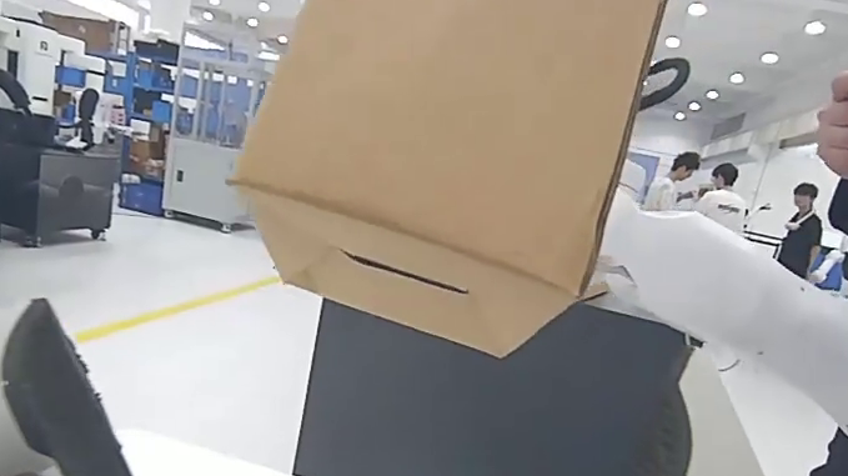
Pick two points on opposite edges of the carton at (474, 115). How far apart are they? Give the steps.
Real size ≈ 7.2 cm
Opposite edges: (279, 62), (622, 155)
Size in the image = √((622 − 279)² + (155 − 62)²) = 355 px
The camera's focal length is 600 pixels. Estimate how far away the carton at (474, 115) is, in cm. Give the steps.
Depth = focal length × real size ÷ size in the image = 600 × 7.2 ÷ 355 = 12.2 cm
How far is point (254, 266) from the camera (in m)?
5.05
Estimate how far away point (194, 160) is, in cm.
621.5
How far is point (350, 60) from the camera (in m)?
0.12
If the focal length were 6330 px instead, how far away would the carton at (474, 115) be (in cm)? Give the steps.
Depth = focal length × real size ÷ size in the image = 6330 × 7.2 ÷ 355 = 128.4 cm
